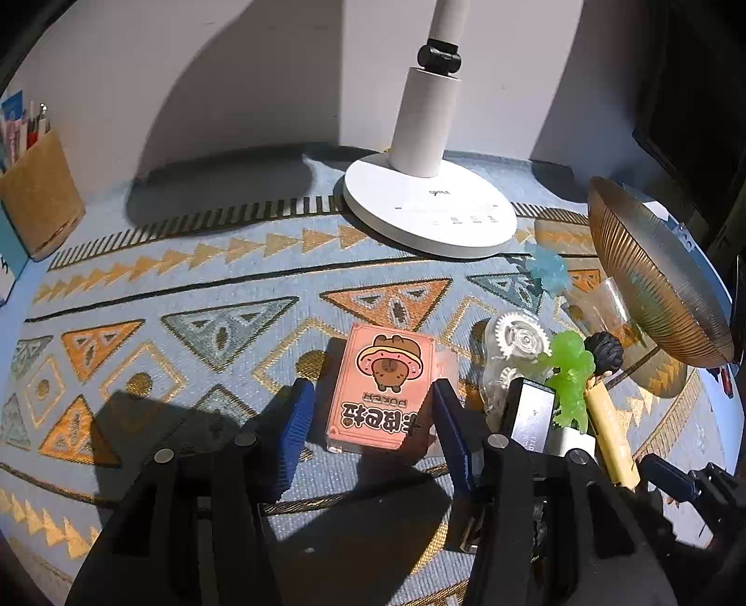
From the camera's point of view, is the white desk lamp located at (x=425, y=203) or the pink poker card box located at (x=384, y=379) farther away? white desk lamp
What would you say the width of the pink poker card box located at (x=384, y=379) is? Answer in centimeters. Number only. 3.6
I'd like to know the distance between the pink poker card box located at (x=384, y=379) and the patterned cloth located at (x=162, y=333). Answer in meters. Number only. 0.127
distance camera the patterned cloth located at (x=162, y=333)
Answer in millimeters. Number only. 132
